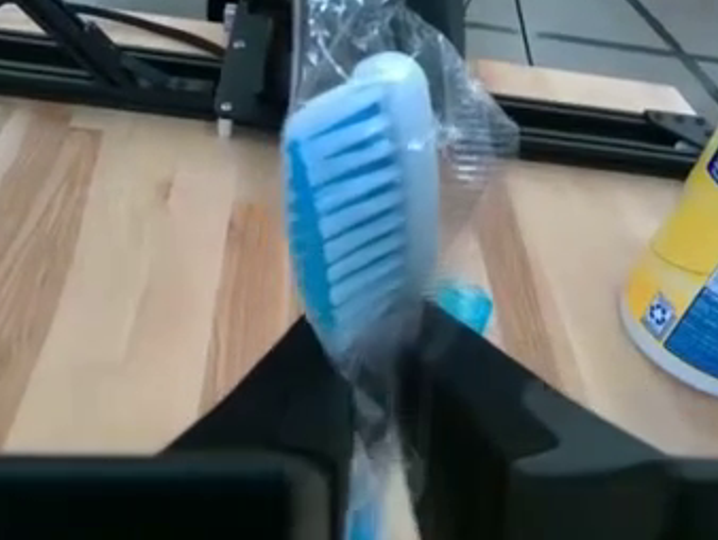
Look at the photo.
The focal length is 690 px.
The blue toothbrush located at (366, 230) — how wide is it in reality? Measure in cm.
1.8
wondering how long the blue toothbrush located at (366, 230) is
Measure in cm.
3.4
